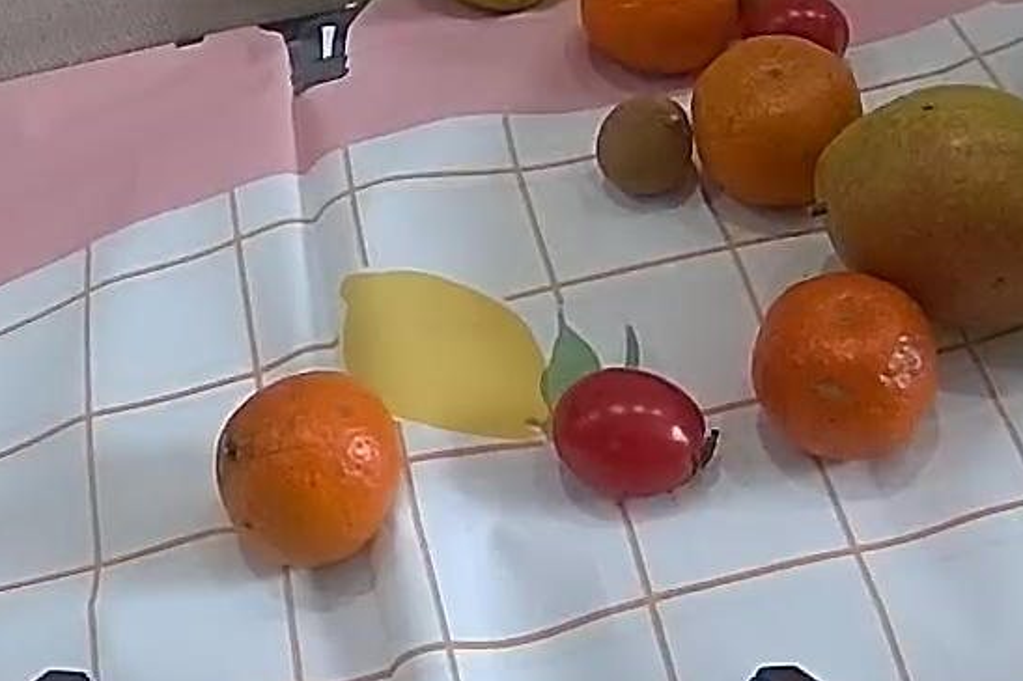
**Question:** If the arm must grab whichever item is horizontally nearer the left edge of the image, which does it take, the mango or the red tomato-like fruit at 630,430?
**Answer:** the red tomato-like fruit

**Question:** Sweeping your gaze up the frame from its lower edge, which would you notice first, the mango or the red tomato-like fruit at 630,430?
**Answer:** the red tomato-like fruit

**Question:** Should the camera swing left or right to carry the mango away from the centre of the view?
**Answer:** left

